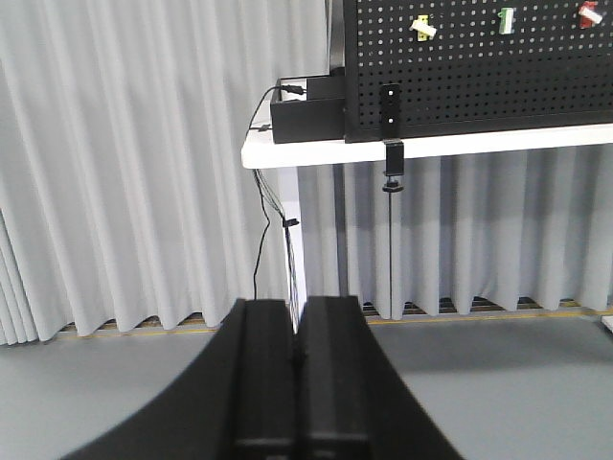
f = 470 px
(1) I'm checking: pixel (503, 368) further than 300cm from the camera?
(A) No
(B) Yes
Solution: A
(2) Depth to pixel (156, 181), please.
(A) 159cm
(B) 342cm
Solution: A
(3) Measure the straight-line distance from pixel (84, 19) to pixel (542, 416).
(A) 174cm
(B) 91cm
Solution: A
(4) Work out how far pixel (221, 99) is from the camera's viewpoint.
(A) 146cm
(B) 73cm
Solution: A
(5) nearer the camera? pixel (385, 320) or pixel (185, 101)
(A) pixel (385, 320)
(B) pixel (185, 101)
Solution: B
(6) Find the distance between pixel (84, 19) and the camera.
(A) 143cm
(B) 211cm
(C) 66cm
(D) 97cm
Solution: A
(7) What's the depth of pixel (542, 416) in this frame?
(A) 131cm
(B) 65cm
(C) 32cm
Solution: A
